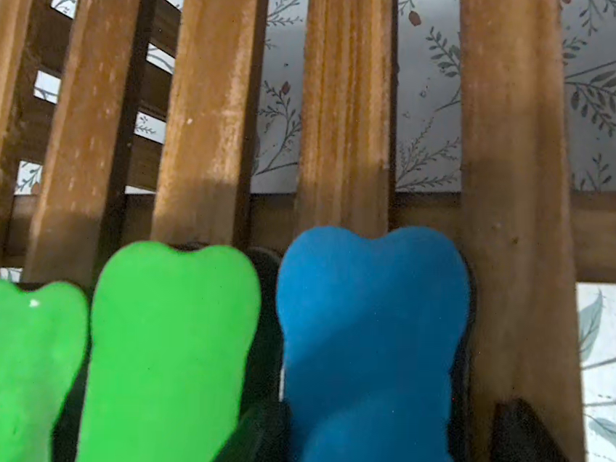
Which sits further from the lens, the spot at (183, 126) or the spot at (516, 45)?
spot at (183, 126)

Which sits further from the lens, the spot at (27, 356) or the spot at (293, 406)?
spot at (27, 356)

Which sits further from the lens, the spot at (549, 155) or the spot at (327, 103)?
spot at (327, 103)

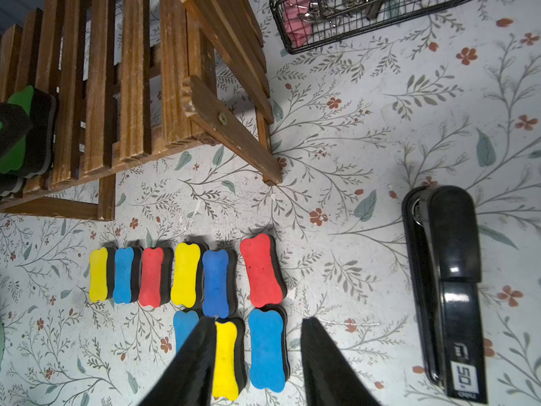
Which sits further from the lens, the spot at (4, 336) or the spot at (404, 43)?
spot at (4, 336)

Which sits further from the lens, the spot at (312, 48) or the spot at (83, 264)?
spot at (83, 264)

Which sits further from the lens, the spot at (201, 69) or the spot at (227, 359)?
spot at (227, 359)

